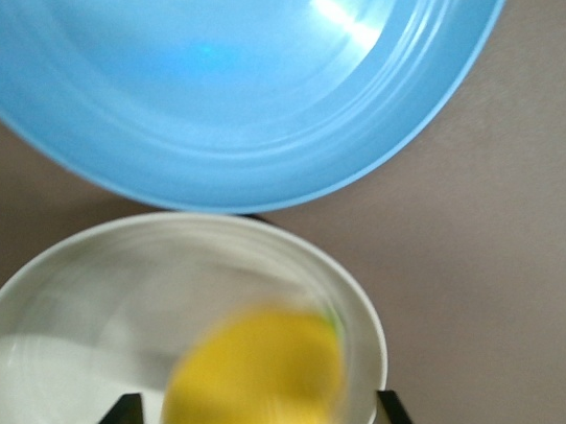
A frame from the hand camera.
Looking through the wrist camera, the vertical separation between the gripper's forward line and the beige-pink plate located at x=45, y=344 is 1.2 centimeters up.
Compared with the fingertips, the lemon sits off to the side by 0.4 centimeters to the left.
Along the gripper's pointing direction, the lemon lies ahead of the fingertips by 2.9 centimeters.
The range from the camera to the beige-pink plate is 19.0 centimeters.
